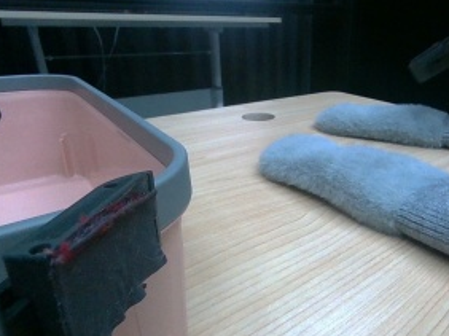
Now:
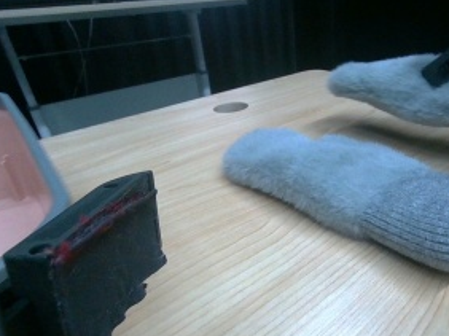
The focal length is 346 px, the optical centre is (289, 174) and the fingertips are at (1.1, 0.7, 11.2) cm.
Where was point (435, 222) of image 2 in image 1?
out of view
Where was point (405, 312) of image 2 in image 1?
[439, 296]
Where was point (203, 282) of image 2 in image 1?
[250, 258]
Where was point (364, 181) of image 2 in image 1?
[399, 183]
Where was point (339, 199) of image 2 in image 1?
[376, 196]
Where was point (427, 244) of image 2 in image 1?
out of view
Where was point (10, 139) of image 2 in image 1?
[73, 119]
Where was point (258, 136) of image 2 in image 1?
[294, 139]
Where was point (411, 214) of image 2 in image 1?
[446, 211]
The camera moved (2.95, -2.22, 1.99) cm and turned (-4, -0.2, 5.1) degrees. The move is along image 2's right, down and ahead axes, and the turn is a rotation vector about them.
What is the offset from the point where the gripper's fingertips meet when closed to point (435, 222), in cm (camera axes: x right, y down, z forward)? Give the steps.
Match in image 1: out of view, so can't triangulate
Estimated depth ~ 17.6 cm
Right of the camera = (x - centre x) * depth / focal length = (435 - 289) * 17.6 / 346 = 7.4 cm
Down from the camera = (y - centre y) * depth / focal length = (222 - 174) * 17.6 / 346 = 2.4 cm
From the fingertips = (right, down, depth) - fingertips = (7.4, 2.4, 17.6) - (1.1, 0.7, 11.2) = (6.3, 1.7, 6.4) cm
Between the fingers? no
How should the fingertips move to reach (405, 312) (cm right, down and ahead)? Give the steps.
Match in image 1: (439, 296)
Lens distortion: small
Corrected for the turn = (439, 296) rotated by (4, 0.2, -5.1) degrees = (446, 256)
Disparity in y = 256 - 312 = -56 px
Pixels from centre = 256 - 174 = 82 px
Depth = (focal length * move down - pixels from centre * move ahead) / disparity = (346 * (-2.22) - 82 * 1.99) / (-56) = (-768.12 - 163.18) / (-56) = -931.3 / (-56) = 16.6 cm
Right of the camera = (x - centre x) * depth / focal length = (405 - 289) * 16.6 / 346 = 5.6 cm
Down from the camera = (y - centre y) * depth / focal length = (312 - 174) * 16.6 / 346 = 6.6 cm
From the fingertips = (right, down, depth) - fingertips = (5.6, 6.6, 16.6) - (1.1, 0.7, 11.2) = (4.5, 5.9, 5.4) cm
Between the fingers? no
